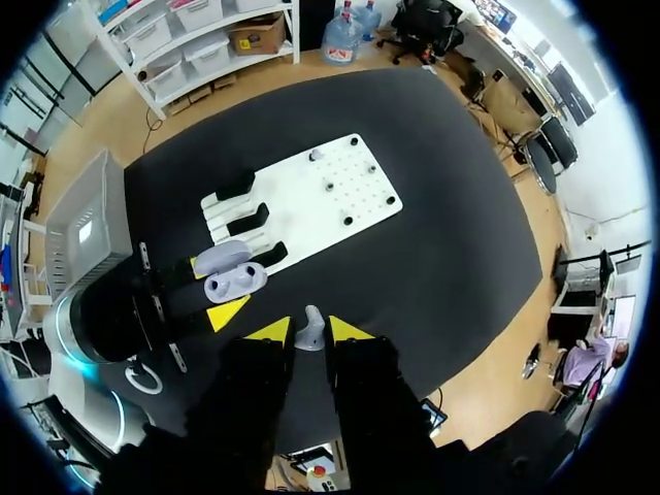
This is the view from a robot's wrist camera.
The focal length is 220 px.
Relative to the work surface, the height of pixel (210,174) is 0 millimetres.
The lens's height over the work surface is 321 millimetres.
